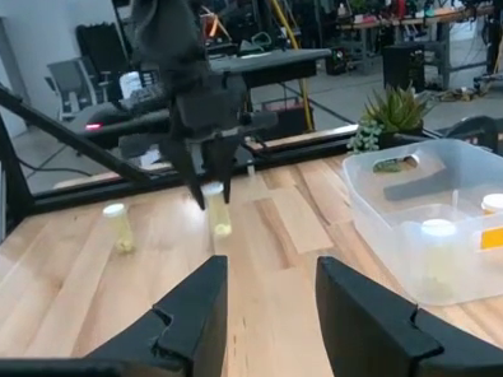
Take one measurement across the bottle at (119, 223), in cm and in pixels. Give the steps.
True size ~ 6.8 cm
Opposite edges: (112, 204), (130, 252)
Size in pixels = sqrt((130 - 112)**2 + (252 - 204)**2) = 51 px
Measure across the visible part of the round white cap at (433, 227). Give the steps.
True size ~ 2.4 cm
Opposite edges: (422, 227), (455, 227)
Size in pixels = 455 - 422 = 33 px
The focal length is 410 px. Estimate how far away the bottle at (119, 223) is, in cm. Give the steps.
Depth = focal length * true size / size in pixels = 410 * 6.8 / 51 = 54.7 cm
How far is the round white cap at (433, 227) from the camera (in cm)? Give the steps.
Depth = focal length * true size / size in pixels = 410 * 2.4 / 33 = 29.8 cm
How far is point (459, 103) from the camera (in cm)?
411.3
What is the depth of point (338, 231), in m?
0.498
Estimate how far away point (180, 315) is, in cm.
7.1
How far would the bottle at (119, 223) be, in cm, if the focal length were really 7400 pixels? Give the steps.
Depth = focal length * true size / size in pixels = 7400 * 6.8 / 51 = 986.7 cm
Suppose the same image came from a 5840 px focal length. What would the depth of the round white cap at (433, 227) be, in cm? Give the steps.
Depth = focal length * true size / size in pixels = 5840 * 2.4 / 33 = 424.7 cm
